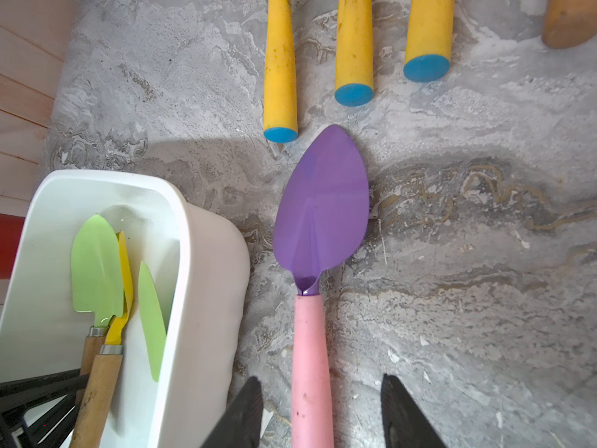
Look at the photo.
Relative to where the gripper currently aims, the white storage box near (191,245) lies 2.8 inches left and 0.8 inches up.
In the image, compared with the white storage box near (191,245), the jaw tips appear lower.
